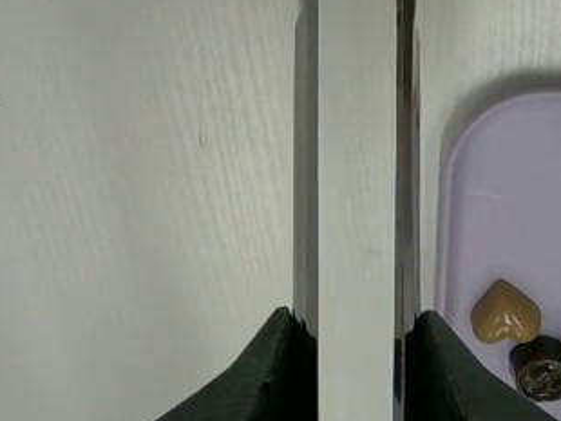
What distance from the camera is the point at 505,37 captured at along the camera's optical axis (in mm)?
253

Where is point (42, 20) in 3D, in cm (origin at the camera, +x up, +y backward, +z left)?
(7.3, -29.0, 9.1)

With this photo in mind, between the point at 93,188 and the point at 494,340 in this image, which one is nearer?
the point at 494,340

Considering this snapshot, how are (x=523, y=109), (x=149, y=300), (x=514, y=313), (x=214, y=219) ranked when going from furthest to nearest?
(x=149, y=300) → (x=214, y=219) → (x=514, y=313) → (x=523, y=109)

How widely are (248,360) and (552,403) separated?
9.79 inches

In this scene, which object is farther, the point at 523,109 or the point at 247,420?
the point at 523,109

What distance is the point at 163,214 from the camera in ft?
1.038

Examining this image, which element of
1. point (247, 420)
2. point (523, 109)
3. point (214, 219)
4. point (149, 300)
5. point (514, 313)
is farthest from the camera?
point (149, 300)

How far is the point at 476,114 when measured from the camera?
26.5cm

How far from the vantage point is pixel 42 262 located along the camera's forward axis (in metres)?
0.342

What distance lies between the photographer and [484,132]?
26.7 centimetres

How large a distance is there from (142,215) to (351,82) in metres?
0.111

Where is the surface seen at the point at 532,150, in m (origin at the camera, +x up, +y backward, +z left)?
(0.023, -0.266, -0.097)

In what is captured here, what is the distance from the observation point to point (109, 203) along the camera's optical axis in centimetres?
32.0

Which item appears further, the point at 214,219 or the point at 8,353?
the point at 8,353

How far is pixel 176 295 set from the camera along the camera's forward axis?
0.334m

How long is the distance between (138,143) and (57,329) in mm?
112

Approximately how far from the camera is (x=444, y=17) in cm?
25.5

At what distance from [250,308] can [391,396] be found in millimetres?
79

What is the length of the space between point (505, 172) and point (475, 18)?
60 mm

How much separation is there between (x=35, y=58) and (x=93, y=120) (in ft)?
0.104

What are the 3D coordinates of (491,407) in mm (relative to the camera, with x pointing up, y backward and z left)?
(-26, -89, -27)

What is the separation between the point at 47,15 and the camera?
0.289 meters
